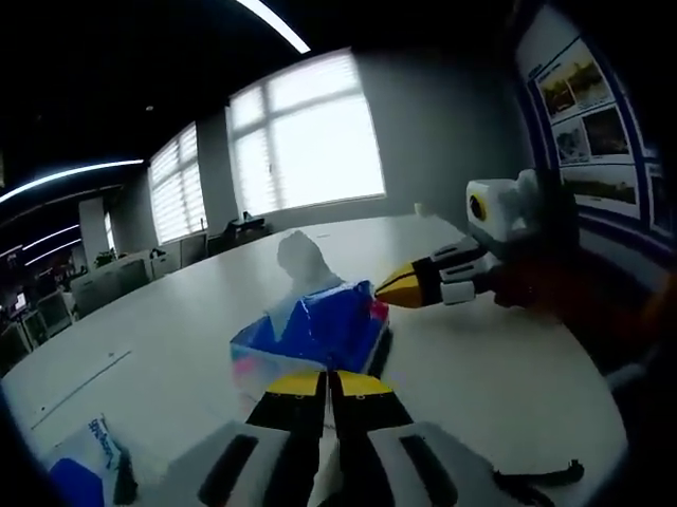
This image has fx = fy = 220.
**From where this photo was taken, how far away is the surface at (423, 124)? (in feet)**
5.5ft.

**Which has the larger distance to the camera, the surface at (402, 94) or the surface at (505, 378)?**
The surface at (402, 94).

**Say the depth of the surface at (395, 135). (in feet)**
6.0ft.

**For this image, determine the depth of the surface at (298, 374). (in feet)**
0.3ft.

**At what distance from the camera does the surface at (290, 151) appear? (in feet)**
7.4ft.

